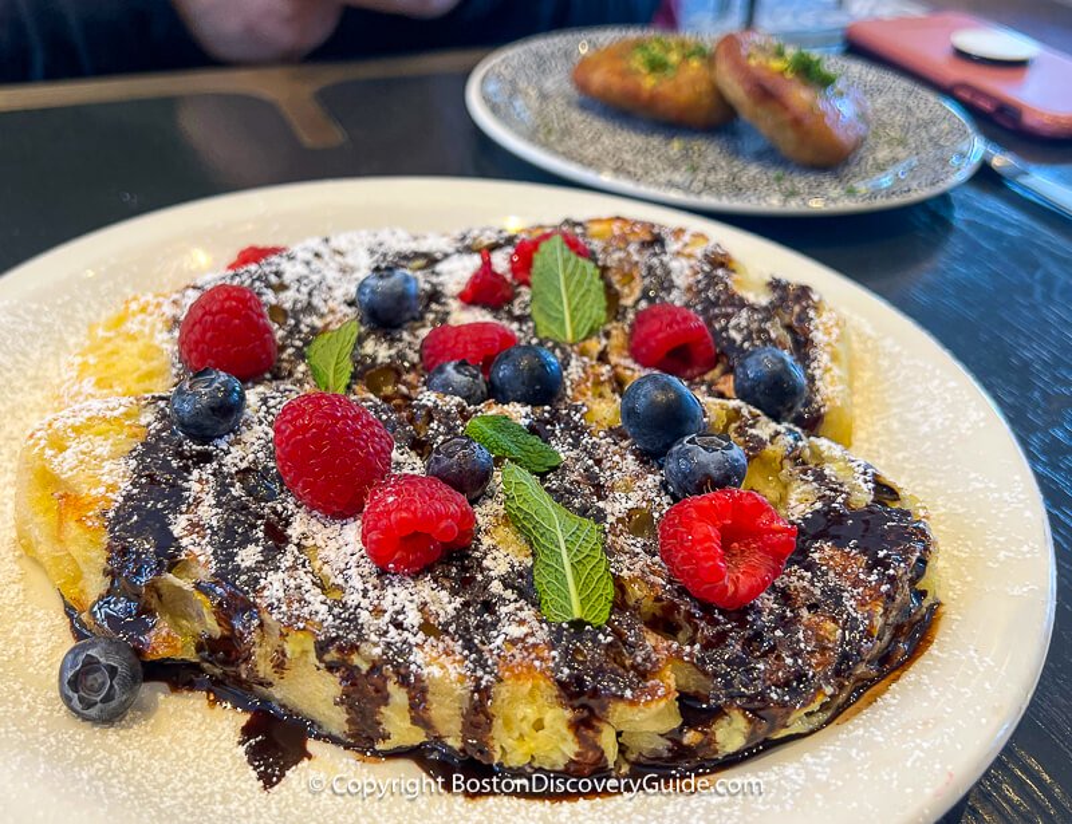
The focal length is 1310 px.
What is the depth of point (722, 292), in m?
0.332
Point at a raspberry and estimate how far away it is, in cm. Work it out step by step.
Location: (725, 545)
Edge pixels: (659, 540), (792, 551)
Size in pixels = √((792 - 659)² + (551 - 540)²) = 133 px
Real size ≈ 2.5 cm
Distance from the camera = focal length × real size / size in pixels = 1310 × 2.5 / 133 = 24.6 cm
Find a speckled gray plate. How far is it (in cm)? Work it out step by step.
Location: (726, 153)
Edge pixels: (469, 109), (972, 169)
Size in pixels = √((972 - 469)² + (169 - 109)²) = 507 px
Real size ≈ 18.6 cm
Distance from the camera = focal length × real size / size in pixels = 1310 × 18.6 / 507 = 48.1 cm
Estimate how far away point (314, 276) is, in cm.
33.2
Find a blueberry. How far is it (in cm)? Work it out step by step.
Location: (659, 412)
Edge pixels: (622, 403), (704, 424)
Size in pixels = √((704 - 622)² + (424 - 403)²) = 85 px
Real size ≈ 1.8 cm
Distance from the camera = focal length × real size / size in pixels = 1310 × 1.8 / 85 = 27.7 cm
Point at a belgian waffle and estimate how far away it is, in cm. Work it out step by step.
Location: (480, 602)
Edge pixels: (24, 488), (922, 575)
Size in pixels = √((922 - 24)² + (575 - 488)²) = 902 px
Real size ≈ 17.6 cm
Distance from the camera = focal length × real size / size in pixels = 1310 × 17.6 / 902 = 25.6 cm
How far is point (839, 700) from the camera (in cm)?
24.9
